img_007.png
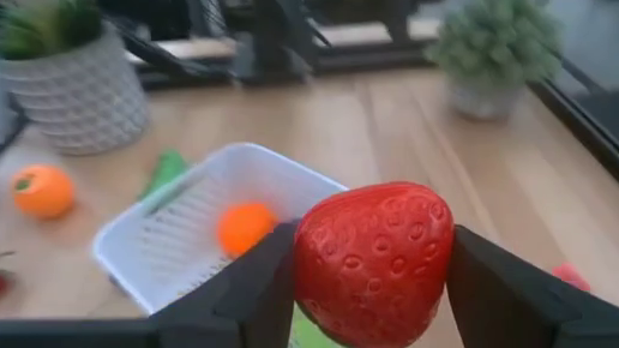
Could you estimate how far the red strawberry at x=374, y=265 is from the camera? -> About 9.2 centimeters.
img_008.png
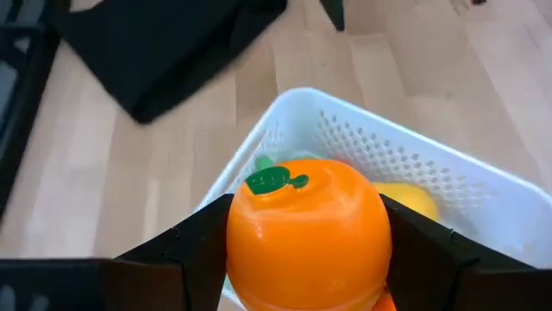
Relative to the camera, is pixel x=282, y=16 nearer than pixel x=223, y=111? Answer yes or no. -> No.
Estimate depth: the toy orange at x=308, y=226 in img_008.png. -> About 7.0 centimeters.
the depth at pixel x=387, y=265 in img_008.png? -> About 8.5 centimeters.
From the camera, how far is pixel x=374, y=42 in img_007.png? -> About 65.2 centimeters.
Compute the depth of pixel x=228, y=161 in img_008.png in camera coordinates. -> About 28.3 centimeters.
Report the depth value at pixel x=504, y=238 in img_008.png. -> About 19.0 centimeters.
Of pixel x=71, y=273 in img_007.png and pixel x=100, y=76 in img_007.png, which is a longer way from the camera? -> Pixel x=100, y=76 in img_007.png.
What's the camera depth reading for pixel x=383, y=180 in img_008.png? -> About 24.2 centimeters.
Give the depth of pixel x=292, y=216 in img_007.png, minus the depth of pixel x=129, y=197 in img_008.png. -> 7.2 centimeters.
